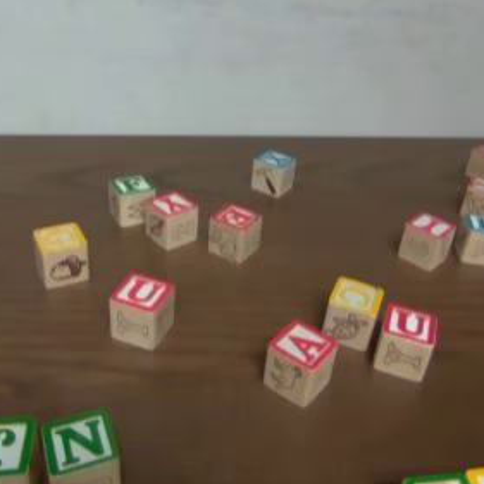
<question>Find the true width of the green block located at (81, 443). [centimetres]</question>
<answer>My estimate is 2.9 centimetres.</answer>
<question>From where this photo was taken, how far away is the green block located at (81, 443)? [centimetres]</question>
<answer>Its depth is about 24.4 centimetres.</answer>
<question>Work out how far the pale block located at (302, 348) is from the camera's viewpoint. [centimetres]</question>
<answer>Looks like 30.7 centimetres.</answer>
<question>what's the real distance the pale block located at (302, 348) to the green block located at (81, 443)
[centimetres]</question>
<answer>~12.4 centimetres</answer>
